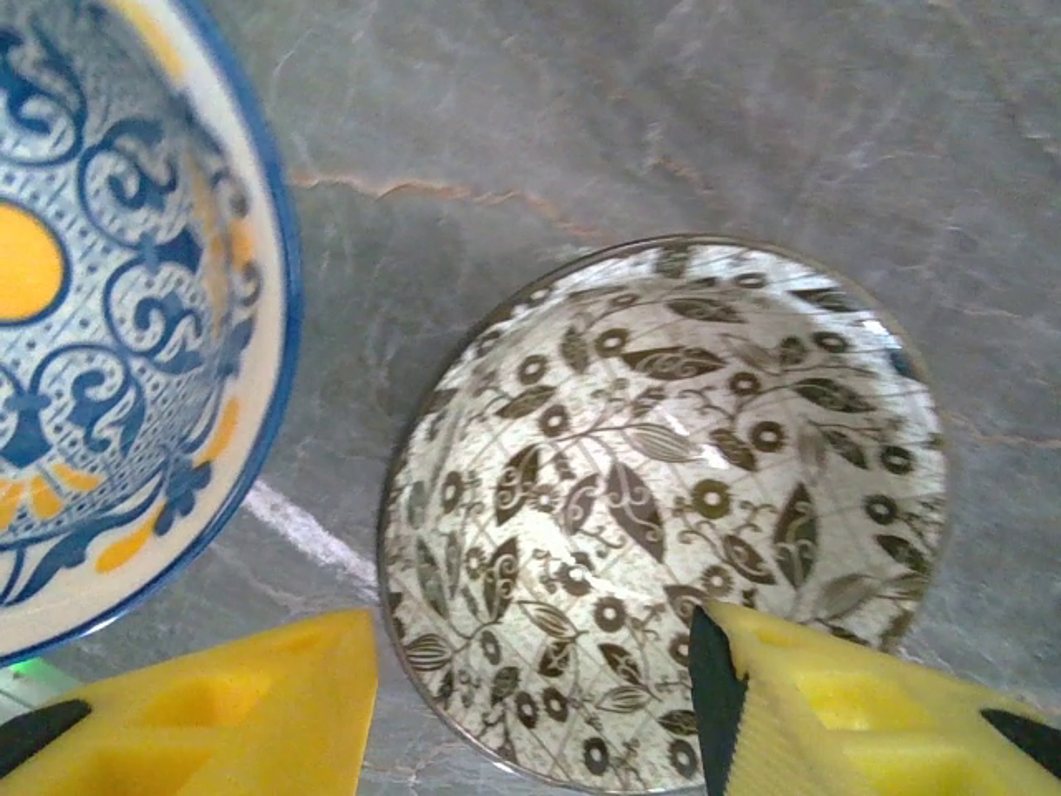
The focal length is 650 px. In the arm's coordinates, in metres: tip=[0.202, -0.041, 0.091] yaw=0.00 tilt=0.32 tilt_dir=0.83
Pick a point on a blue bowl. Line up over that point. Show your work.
Blue bowl: pixel (116, 299)
Going straight down, the gripper lands at: (474, 491)
Gap right in the picture ≈ -0.070 m
Gap up in the picture ≈ 0.048 m
Picture right, in the arm's axes = (cos(yaw), sin(yaw)) = (cos(0.00), sin(0.00)) = (1.000, 0.000)
Picture up, in the arm's axes = (-sin(yaw), cos(yaw)) = (0.000, 1.000)
Move = gap right × picture right + gap up × picture up = -0.070 × (1.000, 0.000) + 0.048 × (0.000, 1.000) = (-0.070, 0.048) m
Target = tip + move = (0.202, -0.041) + (-0.070, 0.048) = (0.132, 0.007) m
Length of the move = √((-0.070)² + 0.048²) = 0.085 m
Lined up before moving (within 0.02 m)? 0.085 ≥ 0.02, so no
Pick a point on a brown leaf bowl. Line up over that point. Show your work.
Brown leaf bowl: pixel (663, 481)
Going straight down, the gripper lands at: (474, 491)
Gap right in the picture ≈ 0.052 m
Gap up in the picture ≈ -0.006 m
Picture right, in the arm's axes = (cos(yaw), sin(yaw)) = (cos(0.00), sin(0.00)) = (1.000, 0.000)
Picture up, in the arm's axes = (-sin(yaw), cos(yaw)) = (0.000, 1.000)
Move = gap right × picture right + gap up × picture up = 0.052 × (1.000, 0.000) + (-0.006) × (0.000, 1.000) = (0.052, -0.006) m
Target = tip + move = (0.202, -0.041) + (0.052, -0.006) = (0.254, -0.047) m
Length of the move = √(0.052² + (-0.006)²) = 0.052 m
Lined up before moving (within 0.02 m)? 0.052 ≥ 0.02, so no
